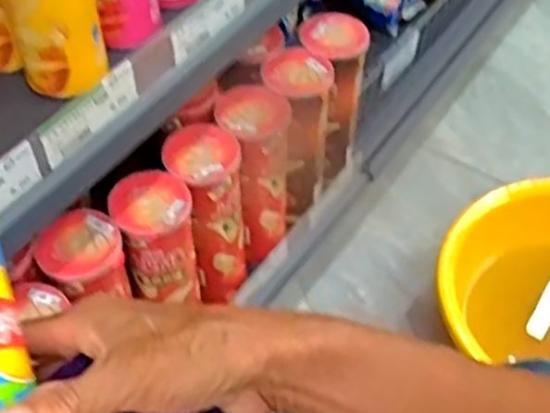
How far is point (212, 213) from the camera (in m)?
0.706
